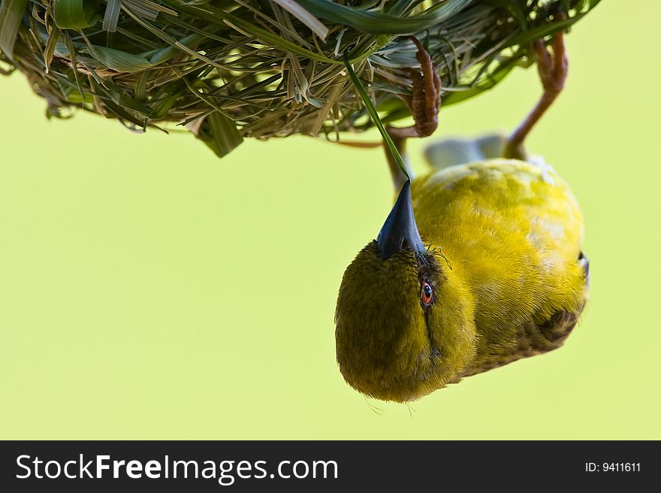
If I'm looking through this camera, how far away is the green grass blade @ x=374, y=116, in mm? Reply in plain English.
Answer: 211 mm or so.
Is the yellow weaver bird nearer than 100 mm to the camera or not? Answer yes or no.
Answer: No.
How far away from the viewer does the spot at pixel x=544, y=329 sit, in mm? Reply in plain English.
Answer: Depth: 274 mm.
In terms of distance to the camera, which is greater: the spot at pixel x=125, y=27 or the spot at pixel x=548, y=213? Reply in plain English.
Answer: The spot at pixel x=548, y=213, by depth.
